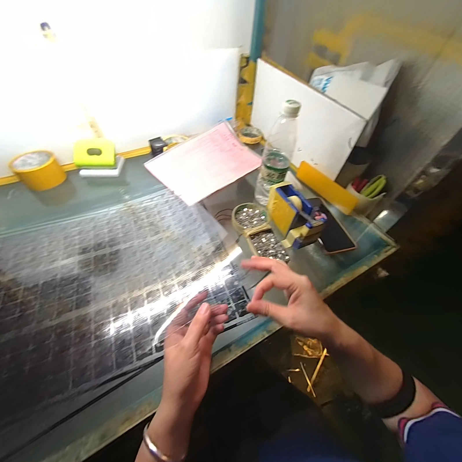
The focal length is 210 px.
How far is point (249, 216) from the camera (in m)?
0.46
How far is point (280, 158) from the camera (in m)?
0.42
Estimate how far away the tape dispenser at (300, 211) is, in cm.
43.7
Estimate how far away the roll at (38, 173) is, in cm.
52.2
